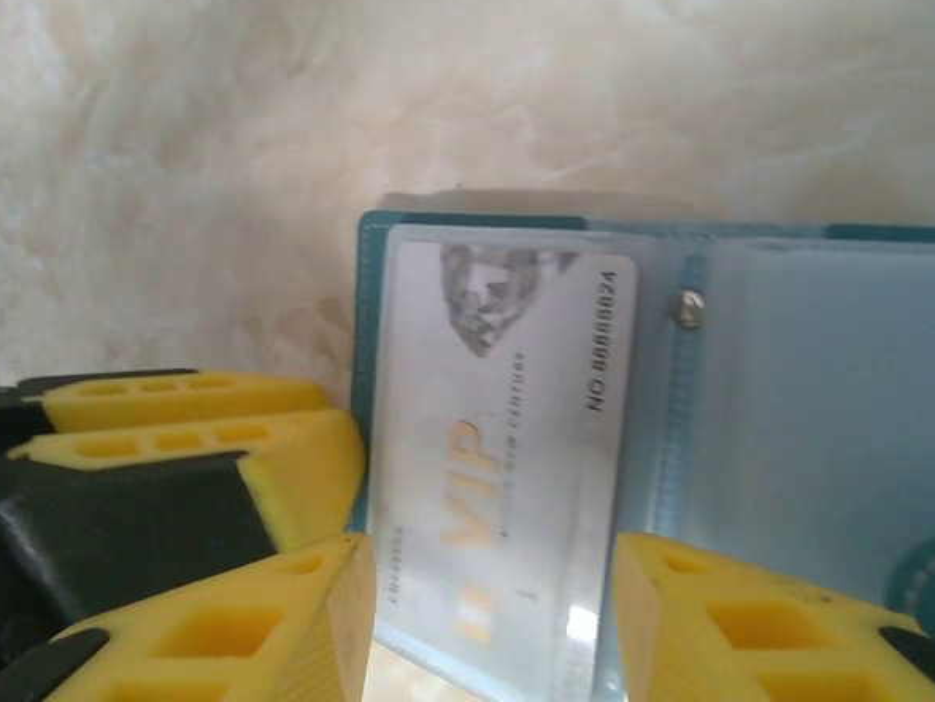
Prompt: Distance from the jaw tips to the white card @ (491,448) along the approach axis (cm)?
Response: 3 centimeters.

